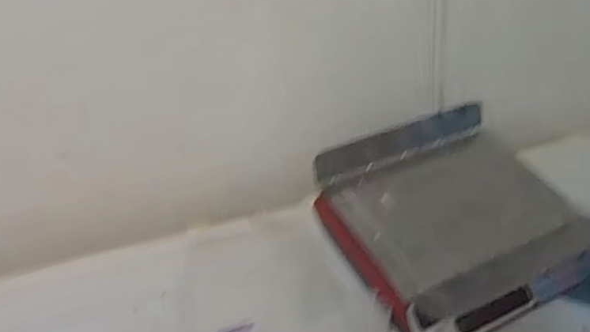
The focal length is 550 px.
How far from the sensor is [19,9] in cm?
78.6

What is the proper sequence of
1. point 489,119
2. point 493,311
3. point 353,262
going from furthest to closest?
1. point 489,119
2. point 353,262
3. point 493,311

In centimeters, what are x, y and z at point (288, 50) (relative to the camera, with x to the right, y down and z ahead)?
(-1.1, -19.0, 91.0)

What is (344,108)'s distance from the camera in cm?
95.1

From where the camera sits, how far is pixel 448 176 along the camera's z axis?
912 mm

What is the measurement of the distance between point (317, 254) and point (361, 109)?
263 millimetres

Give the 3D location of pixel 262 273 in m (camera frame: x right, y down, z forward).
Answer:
(-0.052, 0.172, 0.872)

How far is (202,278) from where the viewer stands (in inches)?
34.23

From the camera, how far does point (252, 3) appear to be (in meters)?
0.882

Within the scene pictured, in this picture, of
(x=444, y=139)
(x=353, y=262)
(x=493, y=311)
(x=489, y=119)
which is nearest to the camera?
(x=493, y=311)

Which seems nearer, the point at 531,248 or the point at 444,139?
the point at 531,248

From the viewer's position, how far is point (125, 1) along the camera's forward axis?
2.793 ft

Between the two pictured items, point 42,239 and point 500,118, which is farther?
point 500,118

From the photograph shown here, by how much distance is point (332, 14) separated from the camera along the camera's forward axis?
88.1 cm

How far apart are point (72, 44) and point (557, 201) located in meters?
0.784

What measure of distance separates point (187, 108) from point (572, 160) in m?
0.836

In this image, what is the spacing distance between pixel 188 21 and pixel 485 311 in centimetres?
63.4

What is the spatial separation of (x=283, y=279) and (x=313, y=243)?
0.081 metres

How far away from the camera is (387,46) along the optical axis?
904mm

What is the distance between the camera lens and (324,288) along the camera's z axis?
849 mm

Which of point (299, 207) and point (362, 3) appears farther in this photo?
point (299, 207)

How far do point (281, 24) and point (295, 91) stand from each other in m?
0.113

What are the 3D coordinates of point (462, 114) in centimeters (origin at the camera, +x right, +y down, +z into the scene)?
(29.6, -9.1, 96.0)
